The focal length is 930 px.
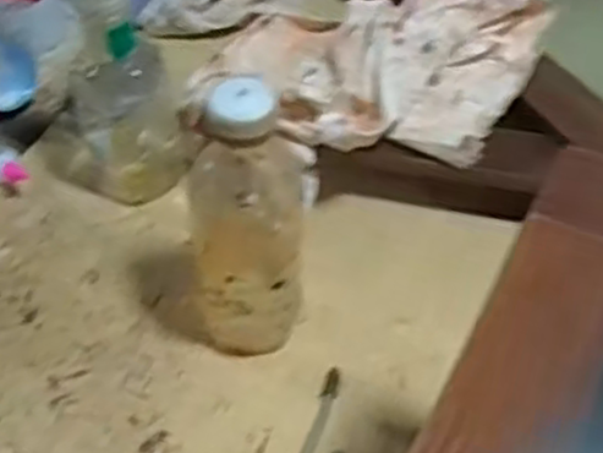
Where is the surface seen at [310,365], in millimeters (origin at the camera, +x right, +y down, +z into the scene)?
(6, 95, 645)

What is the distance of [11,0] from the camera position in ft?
3.085

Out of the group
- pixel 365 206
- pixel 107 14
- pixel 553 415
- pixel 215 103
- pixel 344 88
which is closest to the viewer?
pixel 553 415

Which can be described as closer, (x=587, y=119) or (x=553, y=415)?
(x=553, y=415)

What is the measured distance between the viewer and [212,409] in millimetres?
623

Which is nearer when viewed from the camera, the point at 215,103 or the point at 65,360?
the point at 215,103

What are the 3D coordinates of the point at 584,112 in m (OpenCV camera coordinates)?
(0.202, -0.082, 0.682)

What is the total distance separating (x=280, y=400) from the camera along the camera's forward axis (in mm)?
627

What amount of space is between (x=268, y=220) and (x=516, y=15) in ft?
0.992

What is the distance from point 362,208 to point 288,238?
207 millimetres

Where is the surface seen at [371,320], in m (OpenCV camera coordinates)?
(0.050, 0.067, 0.679)

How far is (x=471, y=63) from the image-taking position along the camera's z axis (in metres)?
0.717

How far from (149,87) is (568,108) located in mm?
307

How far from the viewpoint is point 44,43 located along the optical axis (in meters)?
0.899

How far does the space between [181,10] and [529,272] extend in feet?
1.903

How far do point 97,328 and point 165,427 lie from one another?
0.326 feet

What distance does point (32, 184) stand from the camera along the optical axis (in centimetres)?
75.2

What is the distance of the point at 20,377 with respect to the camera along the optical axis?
642 mm

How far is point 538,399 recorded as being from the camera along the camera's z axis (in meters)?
0.328

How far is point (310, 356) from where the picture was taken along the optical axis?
2.132ft

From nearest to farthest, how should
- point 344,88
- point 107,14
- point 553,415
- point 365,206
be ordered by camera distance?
point 553,415, point 107,14, point 344,88, point 365,206

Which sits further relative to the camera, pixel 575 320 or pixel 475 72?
pixel 475 72

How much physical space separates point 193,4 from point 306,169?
271mm
